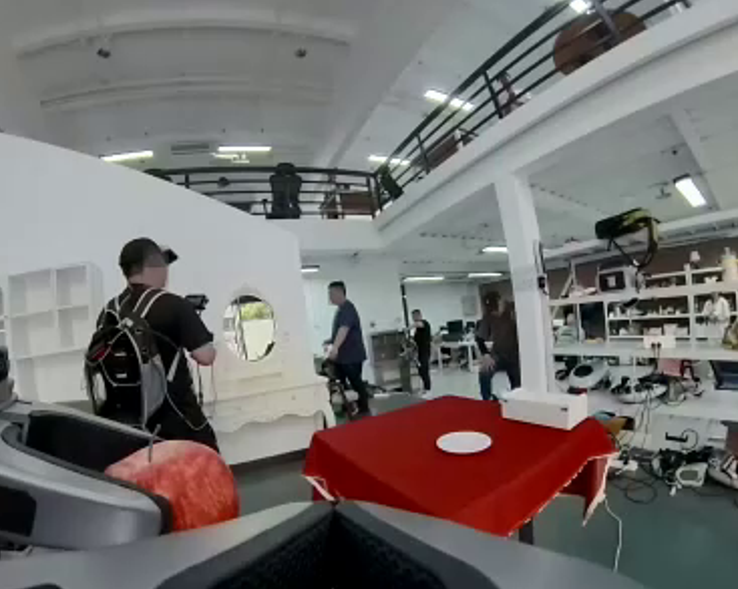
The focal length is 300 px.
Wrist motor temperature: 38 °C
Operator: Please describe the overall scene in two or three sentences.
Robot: The setting is a spacious white workshop-like interior with an upper level bordered by black railings, and several people are standing on the ground floor. A table draped in red stands near the centre, while shelves and assorted equipment occupy the right side. In the foreground, the grey and black gripper is beside a red, apple-like fruit.
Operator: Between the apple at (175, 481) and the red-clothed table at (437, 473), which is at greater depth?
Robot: Probably the red-clothed table.
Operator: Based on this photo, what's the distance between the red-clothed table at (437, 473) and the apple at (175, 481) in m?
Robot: About 0.68 m apart.
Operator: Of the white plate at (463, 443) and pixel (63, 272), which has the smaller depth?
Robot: Pretty sure it's the white plate at (463, 443).
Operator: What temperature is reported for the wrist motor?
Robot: 38 °C
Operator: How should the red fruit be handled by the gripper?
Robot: It should be held with a gentle, even grip so that its surface is not bruised.
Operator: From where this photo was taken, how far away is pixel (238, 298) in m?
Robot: Depth: 2.41 m.
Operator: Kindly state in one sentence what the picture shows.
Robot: The picture shows a gripper with a red fruit in front of a cloth-covered table, inside a large indoor workspace where several people are present.
